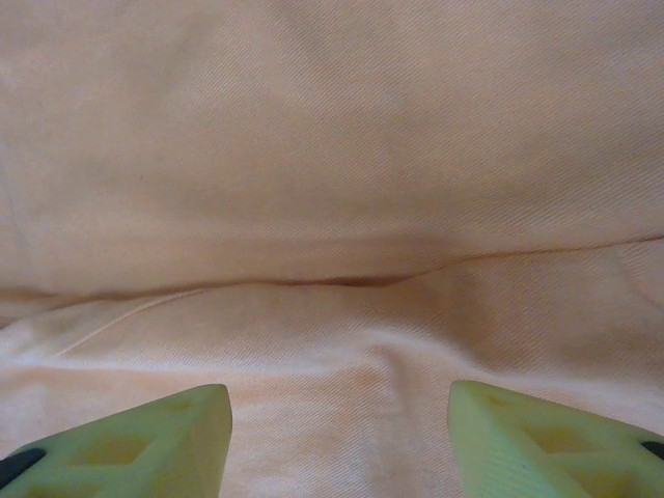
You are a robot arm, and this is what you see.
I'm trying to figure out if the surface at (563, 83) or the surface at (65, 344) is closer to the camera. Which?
surface at (563, 83)
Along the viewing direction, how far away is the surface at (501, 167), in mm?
164
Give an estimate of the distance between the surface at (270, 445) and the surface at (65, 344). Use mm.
142
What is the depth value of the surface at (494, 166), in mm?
165
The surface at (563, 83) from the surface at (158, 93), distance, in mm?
192
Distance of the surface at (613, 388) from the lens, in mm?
161
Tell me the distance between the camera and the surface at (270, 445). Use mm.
220
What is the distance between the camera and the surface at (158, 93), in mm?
213
